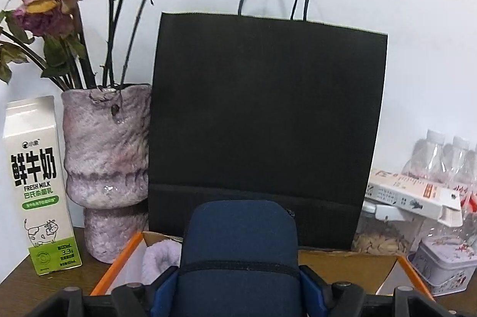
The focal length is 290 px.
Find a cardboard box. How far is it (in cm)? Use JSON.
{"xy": [348, 264], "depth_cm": 32.6}
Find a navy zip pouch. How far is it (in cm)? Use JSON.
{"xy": [239, 252], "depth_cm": 14.2}
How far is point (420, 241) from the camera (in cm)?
38.4
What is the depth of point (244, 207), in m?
0.172
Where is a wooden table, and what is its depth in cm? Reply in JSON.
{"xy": [11, 309], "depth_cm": 25.4}
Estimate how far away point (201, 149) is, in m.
0.312
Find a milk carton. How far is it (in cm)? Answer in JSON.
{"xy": [40, 183], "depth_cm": 29.0}
